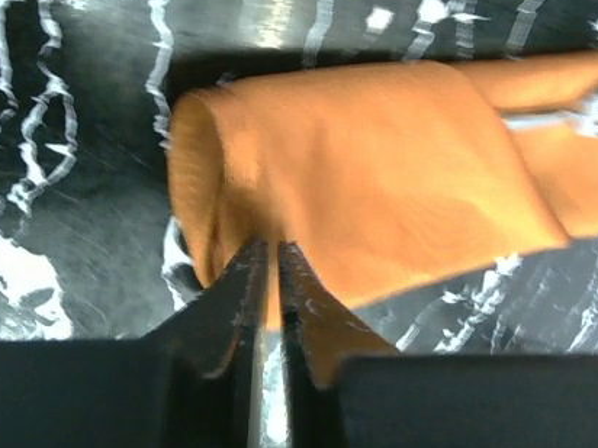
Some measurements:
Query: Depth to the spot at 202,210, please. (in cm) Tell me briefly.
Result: Looks like 14.9 centimetres.
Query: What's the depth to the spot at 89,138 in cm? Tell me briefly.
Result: It's roughly 13.5 centimetres from the lens.
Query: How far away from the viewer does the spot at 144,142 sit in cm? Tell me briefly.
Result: I'd estimate 14.4 centimetres.
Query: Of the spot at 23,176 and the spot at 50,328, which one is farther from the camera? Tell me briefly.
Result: The spot at 50,328 is more distant.
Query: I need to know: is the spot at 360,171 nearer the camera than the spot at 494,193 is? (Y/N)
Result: Y
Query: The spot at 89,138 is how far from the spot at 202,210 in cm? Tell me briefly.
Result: The distance is about 3.4 centimetres.
